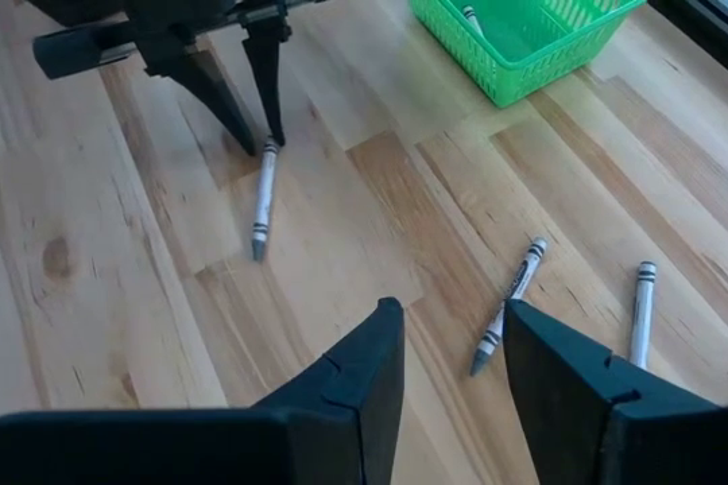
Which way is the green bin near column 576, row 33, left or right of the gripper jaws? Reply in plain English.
Right for the green bin.

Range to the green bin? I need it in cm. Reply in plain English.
That's 26.7 centimetres.

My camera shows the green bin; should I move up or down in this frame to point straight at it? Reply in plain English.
It's up.

